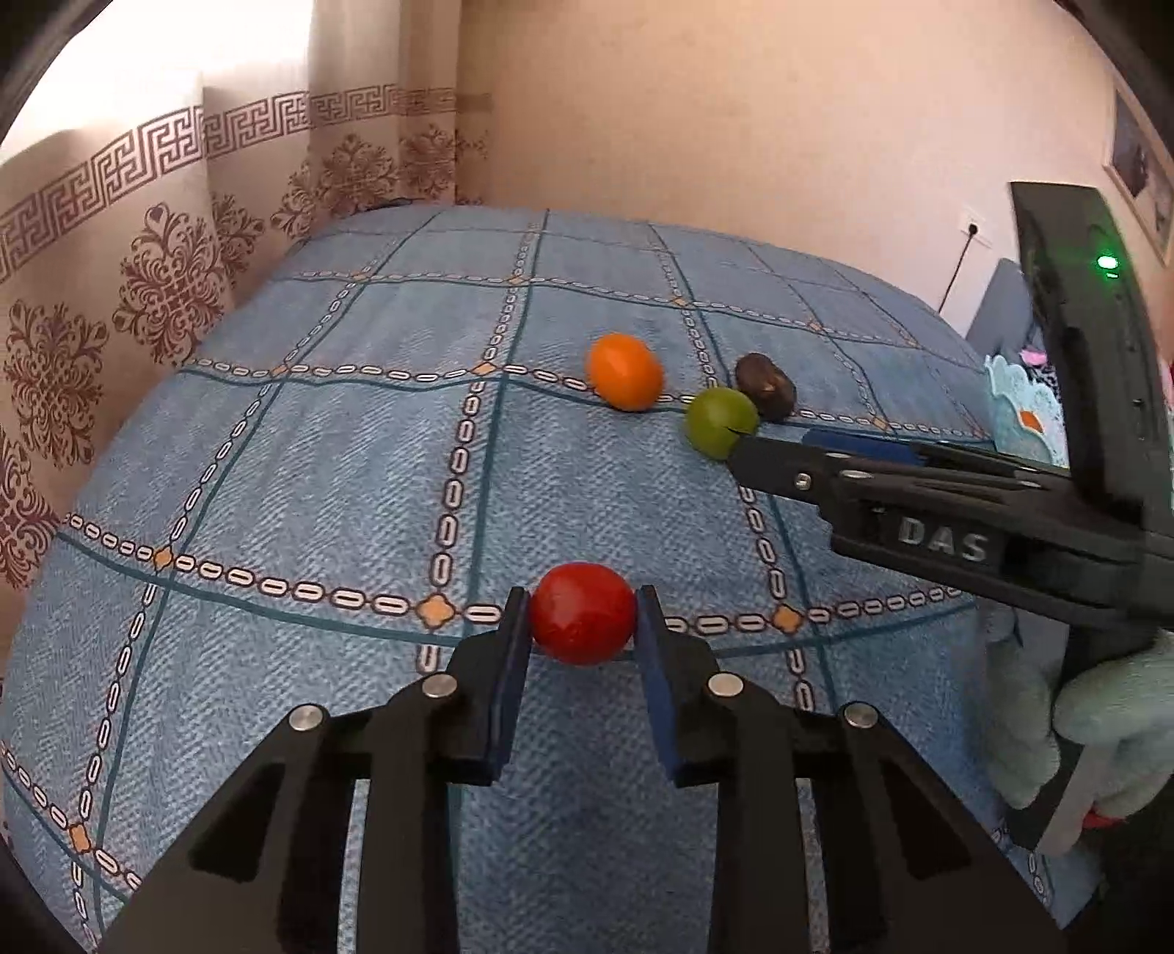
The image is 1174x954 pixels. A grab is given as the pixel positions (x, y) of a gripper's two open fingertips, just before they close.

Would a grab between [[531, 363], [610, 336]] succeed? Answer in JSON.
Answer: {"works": false, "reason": "misses"}

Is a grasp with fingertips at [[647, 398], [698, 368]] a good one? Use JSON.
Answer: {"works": false, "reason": "finger_hits_object"}

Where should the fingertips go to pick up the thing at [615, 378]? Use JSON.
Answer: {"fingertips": [[550, 389], [679, 374]]}

